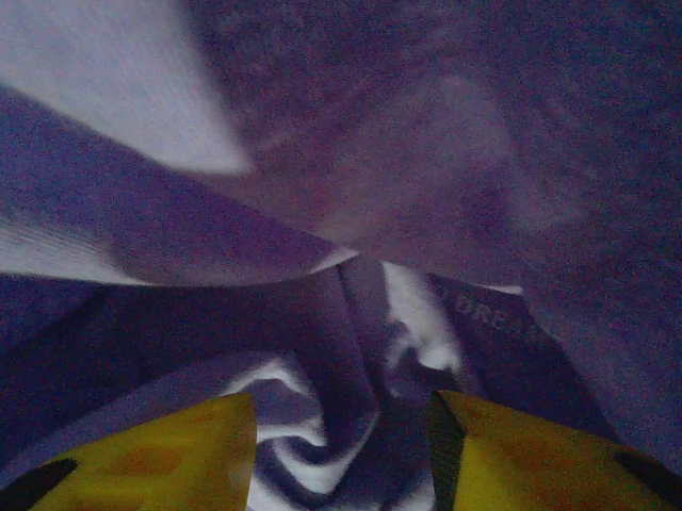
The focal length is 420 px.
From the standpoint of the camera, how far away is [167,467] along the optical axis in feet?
0.232

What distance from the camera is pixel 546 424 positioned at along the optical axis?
7.4 cm

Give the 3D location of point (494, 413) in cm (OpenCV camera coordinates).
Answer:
(3.0, 3.0, 7.8)

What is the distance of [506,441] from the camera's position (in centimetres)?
6.9

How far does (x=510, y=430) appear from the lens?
0.072 metres

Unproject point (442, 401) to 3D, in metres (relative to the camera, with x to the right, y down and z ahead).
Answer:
(0.022, 0.029, 0.084)

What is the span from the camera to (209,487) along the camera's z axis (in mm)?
63

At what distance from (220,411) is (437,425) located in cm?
4.4

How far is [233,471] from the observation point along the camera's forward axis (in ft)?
0.251

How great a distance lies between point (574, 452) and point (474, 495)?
17mm

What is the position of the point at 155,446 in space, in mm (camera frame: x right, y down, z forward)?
(-31, 33, 71)

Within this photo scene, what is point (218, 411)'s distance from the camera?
0.081m

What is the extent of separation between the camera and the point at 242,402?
0.085 meters

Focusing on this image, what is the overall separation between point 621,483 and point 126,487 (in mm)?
69

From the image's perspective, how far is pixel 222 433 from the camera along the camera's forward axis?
0.073 m
